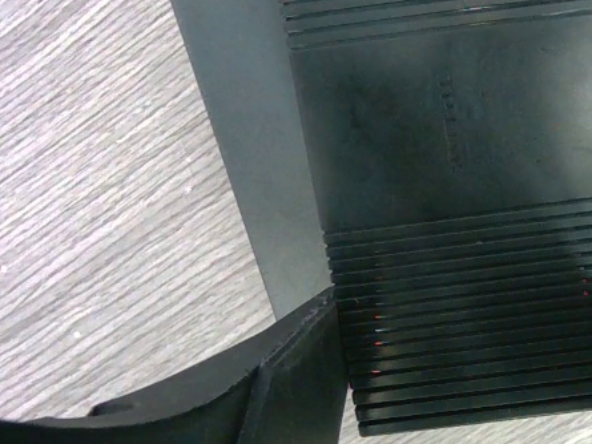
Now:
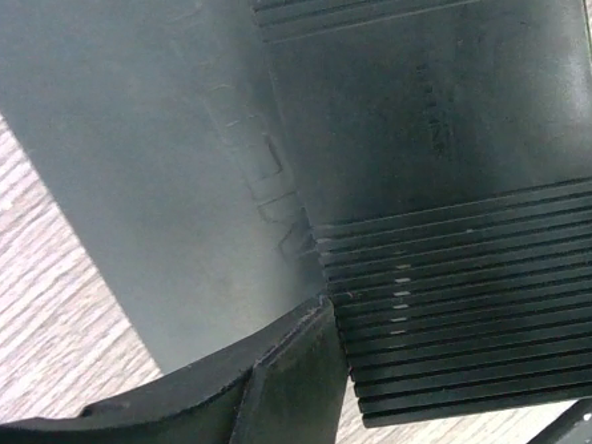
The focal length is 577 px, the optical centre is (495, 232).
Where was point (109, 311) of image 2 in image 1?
[251, 300]
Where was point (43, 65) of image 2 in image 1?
[251, 76]
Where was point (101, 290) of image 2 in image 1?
[250, 279]
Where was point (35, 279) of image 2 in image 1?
[195, 260]
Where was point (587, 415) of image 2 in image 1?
out of view
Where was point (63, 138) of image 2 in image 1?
[254, 143]
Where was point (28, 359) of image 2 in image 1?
[175, 330]
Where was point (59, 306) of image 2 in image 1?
[210, 287]
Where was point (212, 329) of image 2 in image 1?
hidden
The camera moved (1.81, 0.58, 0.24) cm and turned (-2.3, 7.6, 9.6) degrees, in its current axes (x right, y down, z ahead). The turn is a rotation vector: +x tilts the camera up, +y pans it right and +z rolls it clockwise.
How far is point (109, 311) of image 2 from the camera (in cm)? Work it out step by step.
Match in image 1: (251, 300)
Lens distortion: small
Corrected for the turn = (251, 300) rotated by (2.3, -7.6, -9.6) degrees = (171, 329)
Disparity in x = 171 - 109 = 62 px
Pixels from centre = 171 - 495 = -324 px
Depth = (focal length * move right - pixels from centre * move ahead) / disparity = (577 * 1.81 - (-324) * 0.24) / 62 = (1044.37 - (-77.76)) / 62 = 1122.13 / 62 = 18.1 cm
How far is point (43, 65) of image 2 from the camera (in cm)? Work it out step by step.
Match in image 1: (251, 76)
Lens distortion: too large to triangulate
Depth by eye: about 13.2 cm
